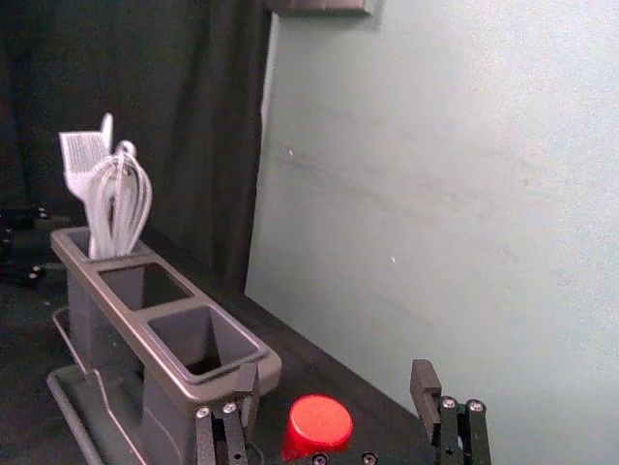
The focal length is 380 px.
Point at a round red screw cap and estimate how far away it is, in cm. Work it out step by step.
Location: (321, 426)
Edges: (286, 429), (351, 417)
Size in pixels = √((351 - 286)² + (429 - 417)²) = 66 px
Real size ≈ 3.0 cm
Distance = focal length × real size / size in pixels = 380 × 3.0 / 66 = 17.3 cm
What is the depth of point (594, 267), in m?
0.547
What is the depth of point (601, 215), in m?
0.533
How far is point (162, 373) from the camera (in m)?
0.197
